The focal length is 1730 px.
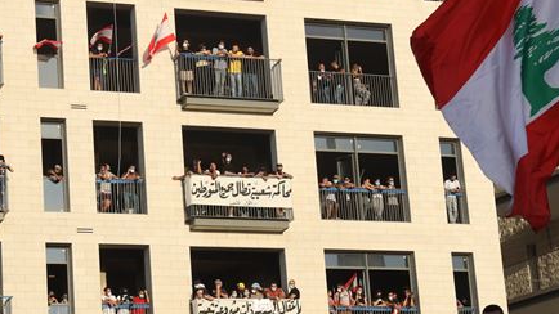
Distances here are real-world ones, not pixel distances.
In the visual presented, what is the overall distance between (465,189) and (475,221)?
0.99 m

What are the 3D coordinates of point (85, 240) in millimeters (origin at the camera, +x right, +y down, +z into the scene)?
(-5051, 2164, 44992)

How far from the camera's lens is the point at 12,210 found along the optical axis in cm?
4442

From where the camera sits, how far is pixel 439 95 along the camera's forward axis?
59.7 feet

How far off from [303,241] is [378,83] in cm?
566

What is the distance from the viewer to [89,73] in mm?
46693

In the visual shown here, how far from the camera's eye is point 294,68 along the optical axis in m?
49.2

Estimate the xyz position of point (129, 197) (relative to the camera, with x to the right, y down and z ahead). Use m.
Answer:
(-4.00, 1.08, 46.08)

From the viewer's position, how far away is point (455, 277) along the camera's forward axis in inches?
1943

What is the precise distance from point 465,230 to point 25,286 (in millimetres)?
13194

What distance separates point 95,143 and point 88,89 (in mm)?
1600

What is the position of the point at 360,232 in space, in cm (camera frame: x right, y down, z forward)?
(224, 210, 4828)

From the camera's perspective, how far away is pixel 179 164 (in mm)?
46912

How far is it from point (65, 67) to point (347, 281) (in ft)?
32.2

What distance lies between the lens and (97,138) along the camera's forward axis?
4701 centimetres

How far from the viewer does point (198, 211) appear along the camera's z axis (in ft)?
152

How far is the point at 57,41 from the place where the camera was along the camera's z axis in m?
46.5

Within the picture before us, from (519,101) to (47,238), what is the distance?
2893cm
